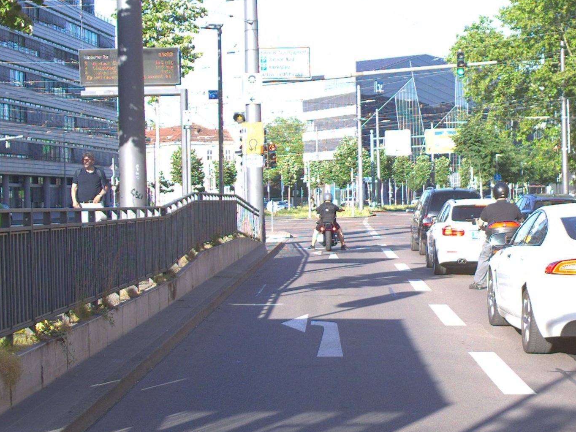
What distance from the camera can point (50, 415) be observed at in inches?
364

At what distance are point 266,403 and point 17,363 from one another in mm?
2248

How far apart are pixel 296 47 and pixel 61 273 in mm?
37672

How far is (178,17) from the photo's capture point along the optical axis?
28344 millimetres

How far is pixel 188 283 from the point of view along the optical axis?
19390mm

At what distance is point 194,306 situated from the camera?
18379 mm

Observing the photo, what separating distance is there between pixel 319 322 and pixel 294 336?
67.4 inches

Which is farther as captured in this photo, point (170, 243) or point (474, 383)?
point (170, 243)

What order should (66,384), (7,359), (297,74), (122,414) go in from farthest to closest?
(297,74) > (66,384) > (122,414) > (7,359)

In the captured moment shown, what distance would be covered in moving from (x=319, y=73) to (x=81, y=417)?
131 ft

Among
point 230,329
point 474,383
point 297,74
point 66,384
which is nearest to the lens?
point 66,384

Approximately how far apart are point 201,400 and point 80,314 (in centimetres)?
197

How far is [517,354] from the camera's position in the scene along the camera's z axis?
14.1 m

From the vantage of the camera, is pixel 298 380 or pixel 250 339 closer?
pixel 298 380

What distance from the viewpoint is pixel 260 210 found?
3733 centimetres

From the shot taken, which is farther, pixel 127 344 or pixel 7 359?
pixel 127 344

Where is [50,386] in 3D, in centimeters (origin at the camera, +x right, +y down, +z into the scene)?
(-169, 121, 1035)

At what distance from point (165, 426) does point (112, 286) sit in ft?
14.8

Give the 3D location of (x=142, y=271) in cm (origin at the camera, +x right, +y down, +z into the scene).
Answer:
(-161, 60, 1599)

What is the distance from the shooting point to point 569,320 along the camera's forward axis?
12959mm

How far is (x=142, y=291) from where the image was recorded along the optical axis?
618 inches

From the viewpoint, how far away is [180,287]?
60.2ft

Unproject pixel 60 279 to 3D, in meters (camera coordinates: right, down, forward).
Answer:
(-1.81, 0.50, 11.54)
